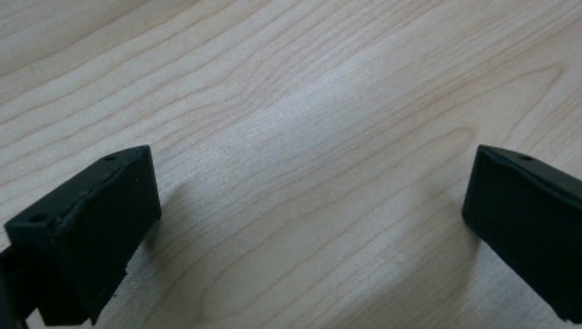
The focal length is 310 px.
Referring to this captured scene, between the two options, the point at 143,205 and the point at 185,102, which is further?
the point at 185,102

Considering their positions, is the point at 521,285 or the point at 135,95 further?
the point at 135,95

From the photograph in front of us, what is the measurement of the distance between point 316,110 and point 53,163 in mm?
92

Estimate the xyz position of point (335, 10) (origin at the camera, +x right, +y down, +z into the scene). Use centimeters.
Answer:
(1.9, -6.5, 13.1)

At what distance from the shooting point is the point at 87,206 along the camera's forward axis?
0.194 feet

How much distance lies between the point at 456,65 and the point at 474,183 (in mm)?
62

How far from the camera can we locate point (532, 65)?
0.122m

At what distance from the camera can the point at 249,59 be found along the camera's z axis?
4.75 inches

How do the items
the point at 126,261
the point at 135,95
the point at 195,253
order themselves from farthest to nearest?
the point at 135,95, the point at 195,253, the point at 126,261

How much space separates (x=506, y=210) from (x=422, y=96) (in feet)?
0.186

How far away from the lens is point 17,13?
0.127 meters

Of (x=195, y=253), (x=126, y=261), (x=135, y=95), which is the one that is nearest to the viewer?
(x=126, y=261)

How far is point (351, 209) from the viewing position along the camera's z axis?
0.099 m

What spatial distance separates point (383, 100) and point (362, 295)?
0.068m

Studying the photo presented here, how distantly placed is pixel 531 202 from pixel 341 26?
0.312 ft

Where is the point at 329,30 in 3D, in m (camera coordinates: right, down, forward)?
(0.016, -0.055, 0.127)

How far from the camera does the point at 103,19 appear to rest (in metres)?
0.126

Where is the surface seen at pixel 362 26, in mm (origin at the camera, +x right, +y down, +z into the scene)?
(30, -57, 128)

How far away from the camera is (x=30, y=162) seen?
10.3 cm

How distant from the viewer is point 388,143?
108 millimetres

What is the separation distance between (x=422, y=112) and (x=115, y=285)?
108 millimetres

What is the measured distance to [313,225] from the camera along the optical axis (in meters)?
0.097
